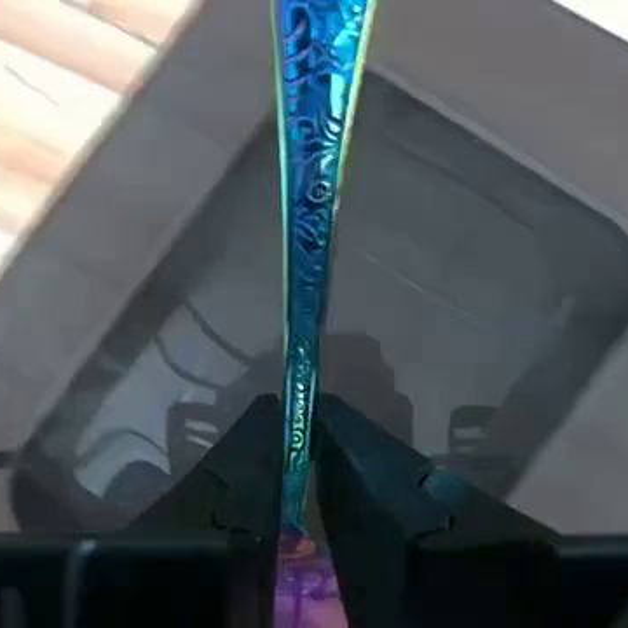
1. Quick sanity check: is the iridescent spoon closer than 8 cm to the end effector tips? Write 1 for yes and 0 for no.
1
